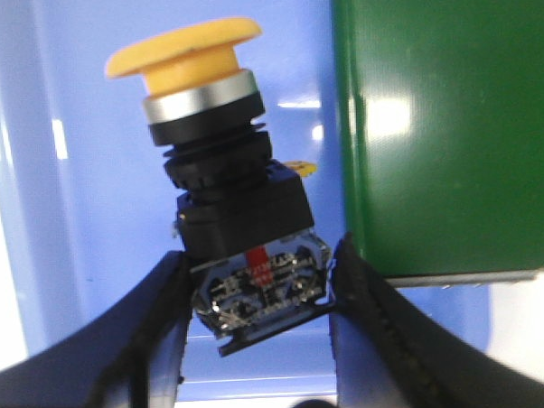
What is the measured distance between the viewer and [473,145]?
0.625ft

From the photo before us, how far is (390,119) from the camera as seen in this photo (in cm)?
19.1

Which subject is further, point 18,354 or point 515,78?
point 18,354

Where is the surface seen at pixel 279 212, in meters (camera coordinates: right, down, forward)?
(0.002, 0.002, 0.113)

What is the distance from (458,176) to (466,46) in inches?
2.14

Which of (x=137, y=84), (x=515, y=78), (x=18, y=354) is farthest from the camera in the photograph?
(x=18, y=354)

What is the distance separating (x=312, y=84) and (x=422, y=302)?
143 mm

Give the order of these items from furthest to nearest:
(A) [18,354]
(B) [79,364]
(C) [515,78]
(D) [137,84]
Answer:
(A) [18,354], (D) [137,84], (C) [515,78], (B) [79,364]

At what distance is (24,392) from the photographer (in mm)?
60

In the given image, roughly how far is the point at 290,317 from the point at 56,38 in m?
0.229

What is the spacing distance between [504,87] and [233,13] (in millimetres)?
147

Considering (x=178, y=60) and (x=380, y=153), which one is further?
(x=380, y=153)

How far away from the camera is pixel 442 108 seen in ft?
0.619

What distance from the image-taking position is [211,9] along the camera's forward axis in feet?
0.817

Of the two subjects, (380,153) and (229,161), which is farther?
(380,153)

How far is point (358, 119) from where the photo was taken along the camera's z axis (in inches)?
7.55

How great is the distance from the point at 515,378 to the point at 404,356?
0.016 metres

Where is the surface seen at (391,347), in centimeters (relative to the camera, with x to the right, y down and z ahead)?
(2.1, 2.5, 7.9)

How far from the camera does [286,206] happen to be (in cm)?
11.3

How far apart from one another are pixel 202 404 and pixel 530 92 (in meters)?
0.250

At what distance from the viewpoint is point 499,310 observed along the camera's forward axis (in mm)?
275

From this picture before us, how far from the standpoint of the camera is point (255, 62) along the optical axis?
0.828 feet

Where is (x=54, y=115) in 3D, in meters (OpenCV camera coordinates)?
(-0.131, -0.054, 0.265)
